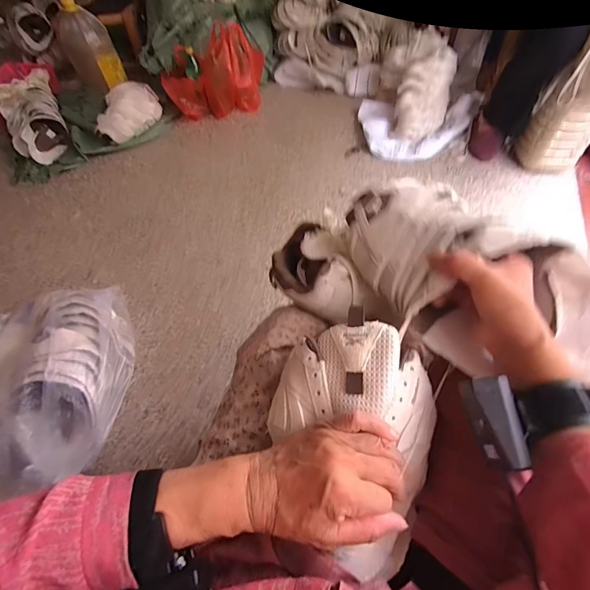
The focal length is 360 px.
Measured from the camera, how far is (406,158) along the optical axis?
4.312ft

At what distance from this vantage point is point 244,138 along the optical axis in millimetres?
1438

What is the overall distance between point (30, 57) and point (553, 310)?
7.993 feet

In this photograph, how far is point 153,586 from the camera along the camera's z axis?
0.261m

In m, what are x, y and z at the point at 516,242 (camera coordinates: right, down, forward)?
(0.209, -0.050, 0.338)

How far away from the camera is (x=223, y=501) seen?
26.8 cm

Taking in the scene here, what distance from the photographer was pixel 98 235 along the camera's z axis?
1.147 meters

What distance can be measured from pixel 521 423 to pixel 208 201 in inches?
44.57

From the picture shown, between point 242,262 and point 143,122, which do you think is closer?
point 242,262

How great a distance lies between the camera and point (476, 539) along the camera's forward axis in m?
0.289

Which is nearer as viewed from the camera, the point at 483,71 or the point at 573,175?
the point at 573,175

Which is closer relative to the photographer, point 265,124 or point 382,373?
point 382,373

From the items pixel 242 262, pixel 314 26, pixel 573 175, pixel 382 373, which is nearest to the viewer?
pixel 382 373

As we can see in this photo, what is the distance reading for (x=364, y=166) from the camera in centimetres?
130.3

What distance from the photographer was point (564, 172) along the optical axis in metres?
1.207

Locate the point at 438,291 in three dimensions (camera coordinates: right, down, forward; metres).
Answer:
(0.139, -0.003, 0.347)

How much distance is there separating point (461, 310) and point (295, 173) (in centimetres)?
103.6

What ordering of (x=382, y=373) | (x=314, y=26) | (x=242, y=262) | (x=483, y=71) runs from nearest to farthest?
(x=382, y=373) < (x=242, y=262) < (x=483, y=71) < (x=314, y=26)

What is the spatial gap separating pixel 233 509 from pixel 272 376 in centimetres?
15.0

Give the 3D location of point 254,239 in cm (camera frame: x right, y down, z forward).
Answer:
(-12.6, -17.0, 110.9)

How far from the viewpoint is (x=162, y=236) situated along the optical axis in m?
1.133

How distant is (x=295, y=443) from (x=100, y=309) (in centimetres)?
71.8

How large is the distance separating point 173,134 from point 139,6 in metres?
0.687
